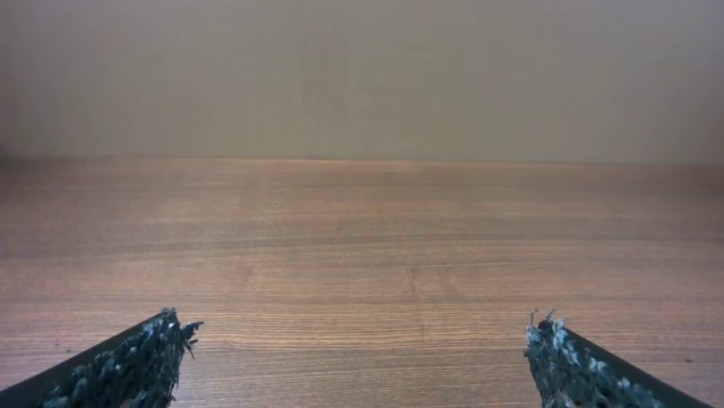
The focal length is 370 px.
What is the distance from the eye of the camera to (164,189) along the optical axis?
506 mm

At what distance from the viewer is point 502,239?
432 mm

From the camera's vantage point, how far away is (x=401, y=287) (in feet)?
1.168

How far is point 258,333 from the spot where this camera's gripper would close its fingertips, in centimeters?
23.4

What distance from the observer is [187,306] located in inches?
12.77

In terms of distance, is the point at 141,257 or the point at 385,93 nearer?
the point at 141,257

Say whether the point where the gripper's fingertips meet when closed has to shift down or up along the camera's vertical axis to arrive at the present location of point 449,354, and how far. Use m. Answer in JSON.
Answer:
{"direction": "down", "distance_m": 0.085}

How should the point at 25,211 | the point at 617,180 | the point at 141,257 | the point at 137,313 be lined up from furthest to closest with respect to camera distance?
the point at 617,180 → the point at 25,211 → the point at 141,257 → the point at 137,313

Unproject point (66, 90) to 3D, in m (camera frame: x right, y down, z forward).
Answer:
(-0.452, -0.175, 0.552)

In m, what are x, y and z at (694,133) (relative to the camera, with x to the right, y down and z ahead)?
(0.576, -0.126, 0.632)

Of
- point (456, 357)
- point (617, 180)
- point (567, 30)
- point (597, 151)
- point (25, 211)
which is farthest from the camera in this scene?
point (597, 151)

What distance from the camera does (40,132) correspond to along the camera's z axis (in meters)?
0.581

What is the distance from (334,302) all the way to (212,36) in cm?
42.7

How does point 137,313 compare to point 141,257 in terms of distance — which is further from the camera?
point 141,257

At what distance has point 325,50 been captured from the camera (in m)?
0.543

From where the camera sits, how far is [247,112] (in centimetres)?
58.3

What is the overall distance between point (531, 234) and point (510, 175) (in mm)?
172

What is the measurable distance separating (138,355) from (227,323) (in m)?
0.252

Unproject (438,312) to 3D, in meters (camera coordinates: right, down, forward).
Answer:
(0.068, 0.096, 0.330)

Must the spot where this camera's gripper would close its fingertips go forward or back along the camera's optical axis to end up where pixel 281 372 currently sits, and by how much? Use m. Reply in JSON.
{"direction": "forward", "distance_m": 0.177}

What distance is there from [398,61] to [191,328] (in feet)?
1.482

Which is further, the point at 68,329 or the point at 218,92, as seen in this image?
the point at 218,92

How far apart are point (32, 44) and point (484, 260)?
0.681m

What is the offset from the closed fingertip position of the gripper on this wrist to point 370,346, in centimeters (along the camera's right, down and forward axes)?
(0.7, 8.0, 20.0)

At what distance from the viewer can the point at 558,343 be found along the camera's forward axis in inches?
3.35

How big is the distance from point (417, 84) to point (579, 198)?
0.965 feet

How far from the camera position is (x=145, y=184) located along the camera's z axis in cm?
52.0
